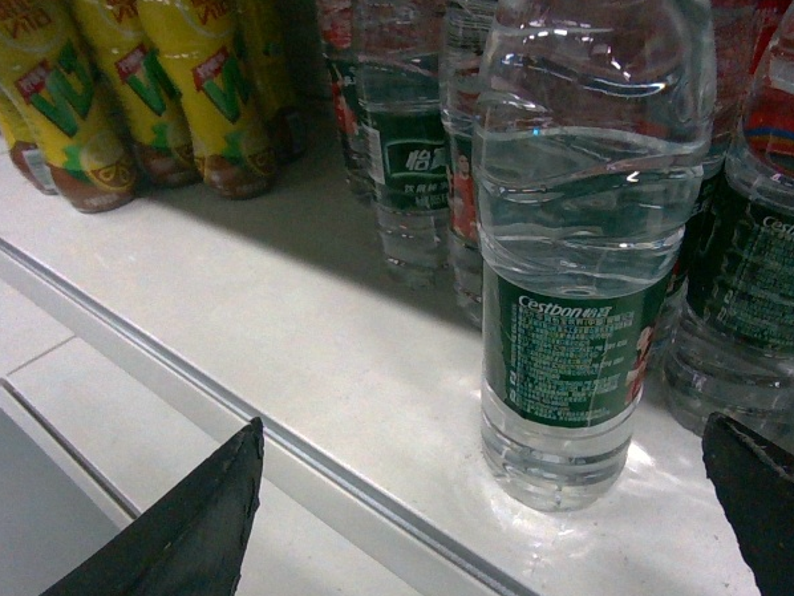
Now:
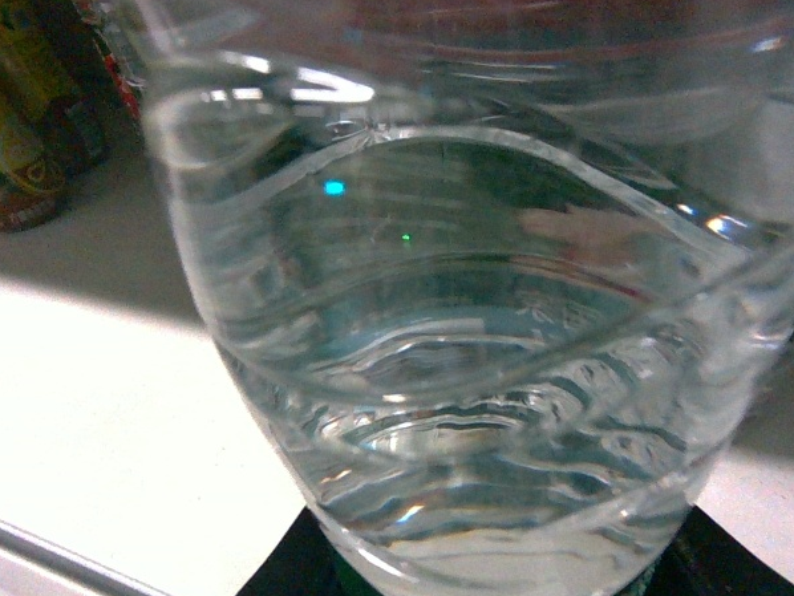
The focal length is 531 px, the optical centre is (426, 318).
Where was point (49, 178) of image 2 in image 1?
[268, 164]
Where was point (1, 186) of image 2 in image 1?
[239, 165]
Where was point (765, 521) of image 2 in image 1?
out of view
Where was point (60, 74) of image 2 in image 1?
[289, 90]
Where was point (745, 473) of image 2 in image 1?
hidden
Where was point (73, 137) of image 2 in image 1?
[287, 137]
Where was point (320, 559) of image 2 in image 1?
on the gripper
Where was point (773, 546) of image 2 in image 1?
out of view
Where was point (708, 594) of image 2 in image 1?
on the gripper
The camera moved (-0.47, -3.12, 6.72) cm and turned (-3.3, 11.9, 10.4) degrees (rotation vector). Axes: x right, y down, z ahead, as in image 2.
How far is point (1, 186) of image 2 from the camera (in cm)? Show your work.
Same point in image 1: (239, 165)
Lens distortion: small
Corrected for the turn = (239, 165) rotated by (3.3, -11.9, -10.4) degrees = (67, 164)
Shift in x = 67 - 1 = 66 px
Pixels from centre = 67 - 426 = -359 px
Depth = (focal length * move right - pixels from centre * move ahead) / shift = (531 * (-0.47) - (-359) * 6.72) / 66 = (-249.57 - (-2412.48)) / 66 = 2162.91 / 66 = 32.8 cm
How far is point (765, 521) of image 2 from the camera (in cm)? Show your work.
Same point in image 1: out of view, so can't triangulate
Depth: about 17.8 cm
